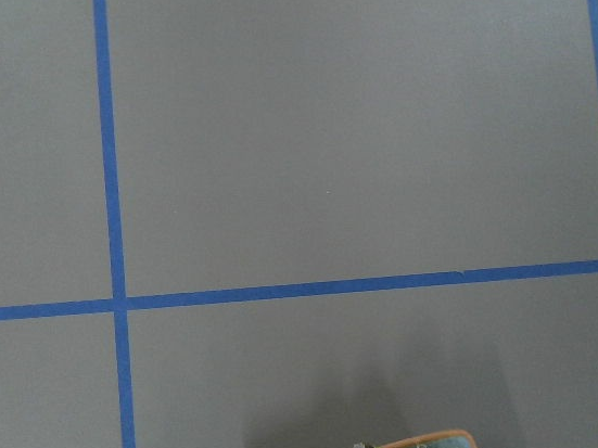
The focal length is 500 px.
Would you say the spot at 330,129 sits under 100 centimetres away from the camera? Yes.
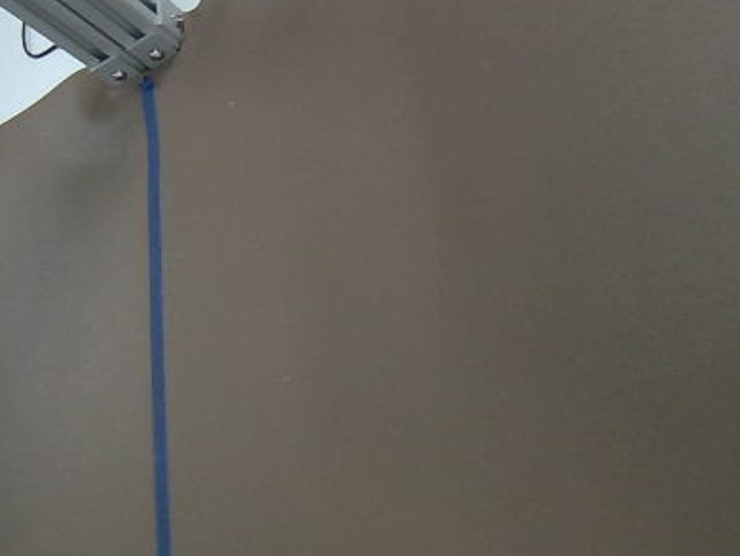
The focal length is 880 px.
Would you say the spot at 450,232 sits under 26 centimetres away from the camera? No.
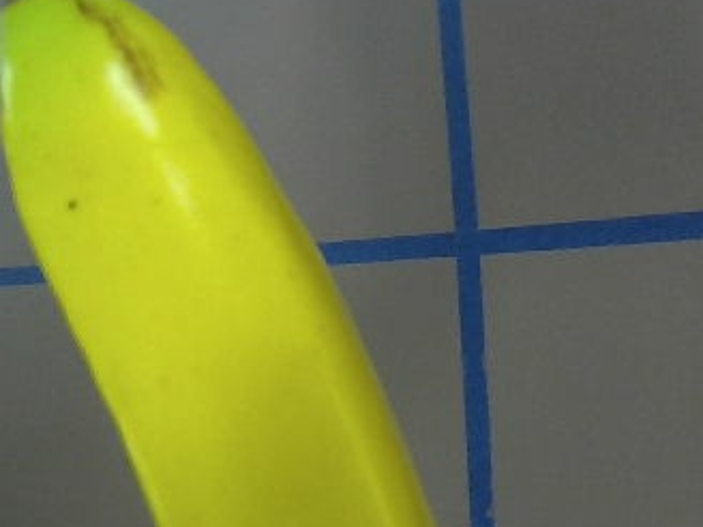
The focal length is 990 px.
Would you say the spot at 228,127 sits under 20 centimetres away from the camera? Yes.
